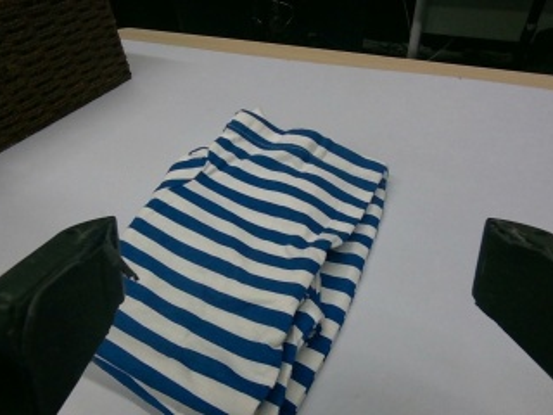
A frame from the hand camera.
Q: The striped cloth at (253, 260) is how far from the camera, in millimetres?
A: 224 mm
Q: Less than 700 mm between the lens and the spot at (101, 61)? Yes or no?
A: yes
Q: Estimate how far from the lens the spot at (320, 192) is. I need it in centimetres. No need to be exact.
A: 26 cm
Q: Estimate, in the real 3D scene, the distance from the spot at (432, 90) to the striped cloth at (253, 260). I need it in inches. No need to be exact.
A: 11 in
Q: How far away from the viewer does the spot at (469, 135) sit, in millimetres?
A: 332 mm
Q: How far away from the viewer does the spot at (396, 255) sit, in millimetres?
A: 241 mm
